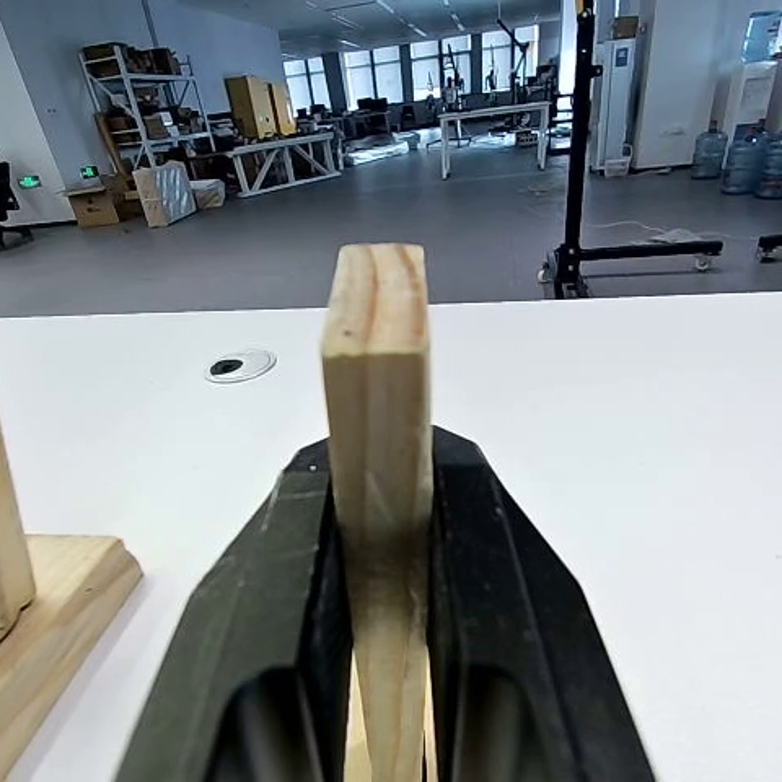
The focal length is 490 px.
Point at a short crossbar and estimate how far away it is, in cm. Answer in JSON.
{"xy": [378, 360], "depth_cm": 5.8}
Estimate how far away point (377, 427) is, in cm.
6.1
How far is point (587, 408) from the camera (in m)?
0.293
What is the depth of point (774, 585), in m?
0.186
